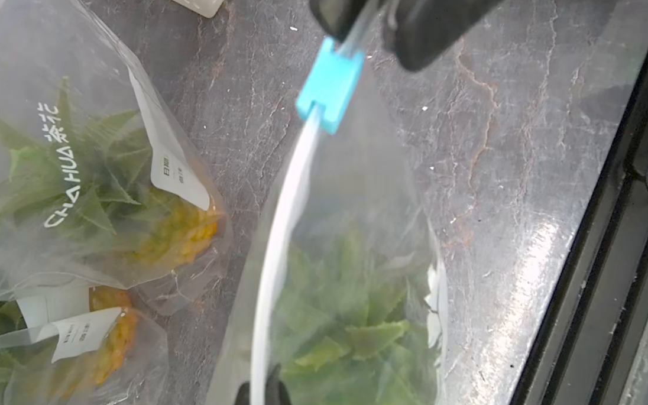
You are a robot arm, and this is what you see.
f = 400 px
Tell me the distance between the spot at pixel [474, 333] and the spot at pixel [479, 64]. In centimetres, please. 24.0 centimetres
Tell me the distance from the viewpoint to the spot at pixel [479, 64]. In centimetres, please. 41.9 centimetres
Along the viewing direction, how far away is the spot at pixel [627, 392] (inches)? 14.3 inches
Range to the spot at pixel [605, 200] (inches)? 15.5 inches
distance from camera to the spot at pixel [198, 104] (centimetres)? 42.4 centimetres
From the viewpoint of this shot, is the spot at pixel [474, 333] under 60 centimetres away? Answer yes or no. yes
